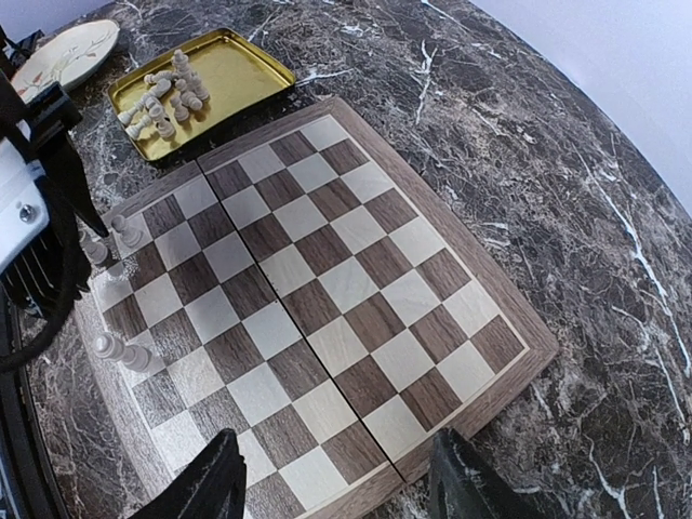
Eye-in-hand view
The checkered wooden chessboard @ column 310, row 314 is located 143 mm from the end effector's fingertips.
Depth aside, aligning with the gold tray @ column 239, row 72 needs a move of 111 mm left and 117 mm up.
The fingertips would draw even with the pawn @ column 131, row 237 after a forward move of 169 mm.
To reach the pawn @ column 131, row 237, the hand has to go left.
For the fingertips to be even with the gold tray, the arm must advance 364 mm.
